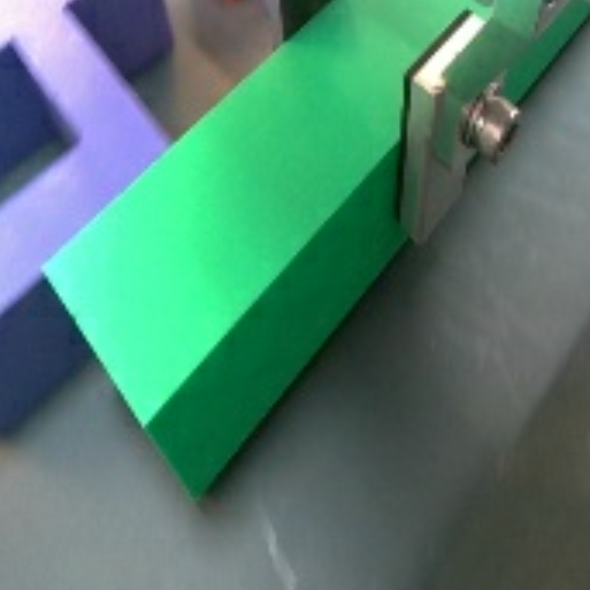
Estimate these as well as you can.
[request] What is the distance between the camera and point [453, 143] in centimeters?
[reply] 12.0 centimetres
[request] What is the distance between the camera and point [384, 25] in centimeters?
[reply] 14.6 centimetres
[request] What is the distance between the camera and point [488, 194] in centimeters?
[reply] 16.0 centimetres
